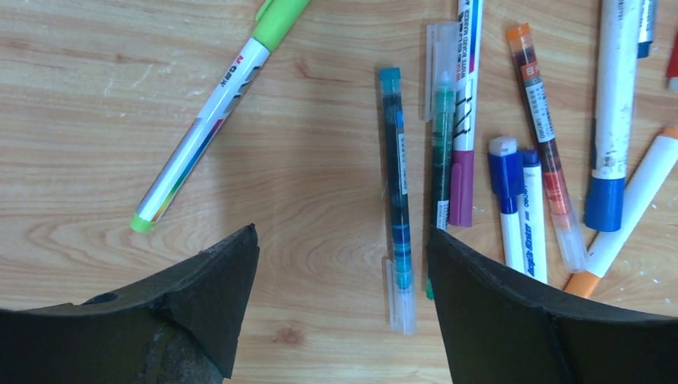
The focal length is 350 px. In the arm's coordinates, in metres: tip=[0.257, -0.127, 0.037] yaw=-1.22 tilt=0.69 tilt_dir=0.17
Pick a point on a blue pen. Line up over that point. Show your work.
Blue pen: at (399, 266)
Going straight down, the gripper lands at: (333, 216)
Offset right in the picture ≈ 0.033 m
Offset up in the picture ≈ -0.025 m
Picture right, in the arm's axes = (cos(yaw), sin(yaw)) = (cos(-1.22), sin(-1.22)) = (0.344, -0.939)
Picture up, in the arm's axes = (-sin(yaw), cos(yaw)) = (0.939, 0.344)
Move = offset right × picture right + offset up × picture up = 0.033 × (0.344, -0.939) + (-0.025) × (0.939, 0.344) = (-0.012, -0.040) m
Target = tip + move = (0.257, -0.127) + (-0.012, -0.040) = (0.245, -0.167) m
Distance to move = √((-0.012)² + (-0.040)²) = 0.042 m
Lined up already (within 0.02 m)? 0.042 ≥ 0.02, so no
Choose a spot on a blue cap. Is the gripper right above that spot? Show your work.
Blue cap: at (604, 204)
Going straight down, the gripper lands at: (333, 216)
Offset right in the picture ≈ 0.148 m
Offset up in the picture ≈ 0.006 m
Picture right, in the arm's axes = (cos(yaw), sin(yaw)) = (cos(-1.22), sin(-1.22)) = (0.344, -0.939)
Picture up, in the arm's axes = (-sin(yaw), cos(yaw)) = (0.939, 0.344)
Move = offset right × picture right + offset up × picture up = 0.148 × (0.344, -0.939) + 0.006 × (0.939, 0.344) = (0.057, -0.137) m
Target = tip + move = (0.257, -0.127) + (0.057, -0.137) = (0.314, -0.264) m
Distance to move = √(0.057² + (-0.137)²) = 0.148 m
Lined up (within 0.02 m)? 0.148 ≥ 0.02, so no
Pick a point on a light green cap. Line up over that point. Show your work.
Light green cap: at (272, 30)
Going straight down, the gripper lands at: (333, 216)
Offset right in the picture ≈ -0.029 m
Offset up in the picture ≈ 0.085 m
Picture right, in the arm's axes = (cos(yaw), sin(yaw)) = (cos(-1.22), sin(-1.22)) = (0.344, -0.939)
Picture up, in the arm's axes = (-sin(yaw), cos(yaw)) = (0.939, 0.344)
Move = offset right × picture right + offset up × picture up = -0.029 × (0.344, -0.939) + 0.085 × (0.939, 0.344) = (0.070, 0.056) m
Target = tip + move = (0.257, -0.127) + (0.070, 0.056) = (0.327, -0.071) m
Distance to move = √(0.070² + 0.056²) = 0.090 m
Lined up already (within 0.02 m)? 0.090 ≥ 0.02, so no
